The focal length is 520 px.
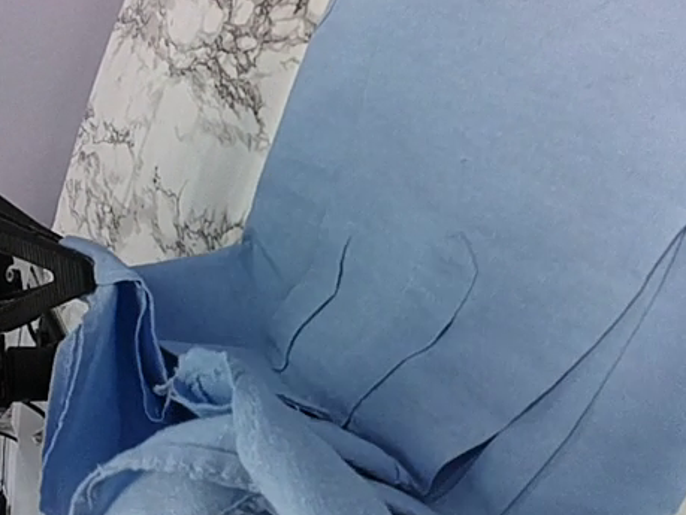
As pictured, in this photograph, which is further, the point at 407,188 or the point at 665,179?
the point at 407,188

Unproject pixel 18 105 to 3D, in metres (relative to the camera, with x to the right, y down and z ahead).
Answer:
(-0.407, -0.197, 0.543)

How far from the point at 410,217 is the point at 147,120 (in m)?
0.30

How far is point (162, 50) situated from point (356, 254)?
1.029 ft

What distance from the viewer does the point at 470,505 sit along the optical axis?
7.35 inches

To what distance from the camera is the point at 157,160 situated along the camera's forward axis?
0.40 meters

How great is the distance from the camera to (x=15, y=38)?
504 millimetres

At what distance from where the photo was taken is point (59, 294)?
18.5cm

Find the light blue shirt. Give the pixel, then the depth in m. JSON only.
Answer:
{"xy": [508, 191], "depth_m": 0.199}

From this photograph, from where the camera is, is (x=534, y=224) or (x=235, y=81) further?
(x=235, y=81)

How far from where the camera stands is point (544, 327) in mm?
184

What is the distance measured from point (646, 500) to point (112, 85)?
1.875 feet

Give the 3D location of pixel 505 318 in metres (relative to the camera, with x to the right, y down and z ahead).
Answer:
(0.064, 0.024, 0.194)

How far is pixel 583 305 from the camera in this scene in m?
0.18

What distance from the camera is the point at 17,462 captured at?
0.67 m

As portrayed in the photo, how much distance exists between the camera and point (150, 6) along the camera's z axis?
0.47m

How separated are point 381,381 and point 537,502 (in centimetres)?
8.7

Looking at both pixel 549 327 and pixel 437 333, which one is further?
pixel 437 333
